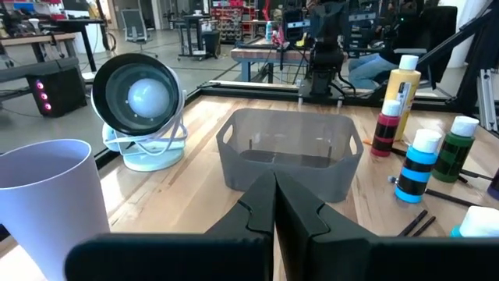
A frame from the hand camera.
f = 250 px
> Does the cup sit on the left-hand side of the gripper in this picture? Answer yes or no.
Yes
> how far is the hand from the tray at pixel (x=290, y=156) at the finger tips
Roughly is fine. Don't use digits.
Thirty-six centimetres
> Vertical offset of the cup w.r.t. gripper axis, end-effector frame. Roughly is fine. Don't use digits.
Down five centimetres
